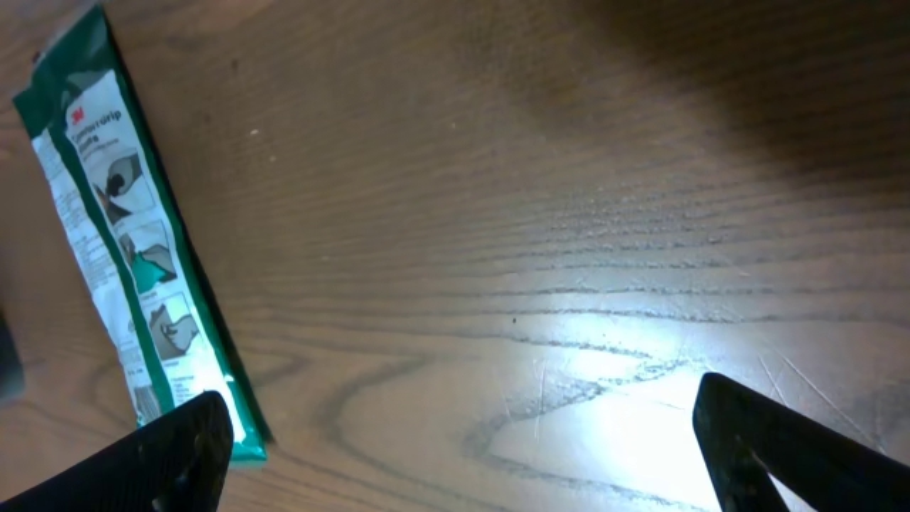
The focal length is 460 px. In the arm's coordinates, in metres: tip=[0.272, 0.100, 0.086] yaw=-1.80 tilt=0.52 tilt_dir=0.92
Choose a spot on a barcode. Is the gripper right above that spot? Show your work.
Barcode: pixel (147, 400)
Where the gripper would land: (570, 293)
Error right in the image: about -0.298 m
Error up in the image: about -0.124 m
Image right, in the arm's axes = (cos(yaw), sin(yaw)) = (cos(-1.80), sin(-1.80)) = (-0.227, -0.974)
Image up, in the arm's axes = (-sin(yaw), cos(yaw)) = (0.974, -0.227)
Move = error right * image right + error up * image up = -0.298 * (-0.227, -0.974) + (-0.124) * (0.974, -0.227) = (-0.053, 0.318) m
New position = tip + move = (0.272, 0.100) + (-0.053, 0.318) = (0.219, 0.418) m
Distance to move = sqrt((-0.053)^2 + 0.318^2) = 0.322 m
Lined up (within 0.02 m)? 0.322 >= 0.02, so no
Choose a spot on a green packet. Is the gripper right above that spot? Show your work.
Green packet: pixel (77, 105)
Where the gripper would land: (570, 293)
Error right in the image: about -0.321 m
Error up in the image: about 0.082 m
Image right, in the arm's axes = (cos(yaw), sin(yaw)) = (cos(-1.80), sin(-1.80)) = (-0.227, -0.974)
Image up, in the arm's axes = (-sin(yaw), cos(yaw)) = (0.974, -0.227)
Move = error right * image right + error up * image up = -0.321 * (-0.227, -0.974) + 0.082 * (0.974, -0.227) = (0.153, 0.294) m
New position = tip + move = (0.272, 0.100) + (0.153, 0.294) = (0.425, 0.394) m
Distance to move = sqrt(0.153^2 + 0.294^2) = 0.331 m
Lined up (within 0.02 m)? 0.331 >= 0.02, so no
